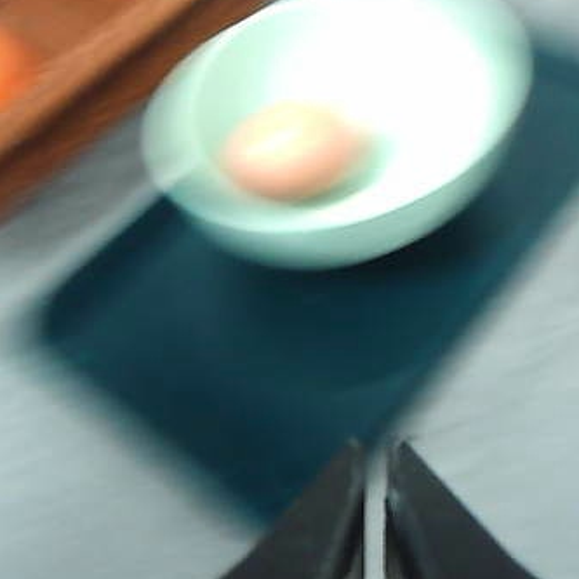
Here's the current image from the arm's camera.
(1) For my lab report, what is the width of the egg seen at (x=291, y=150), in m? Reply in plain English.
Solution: The real-world width of the egg seen at (x=291, y=150) is close to 0.049 m.
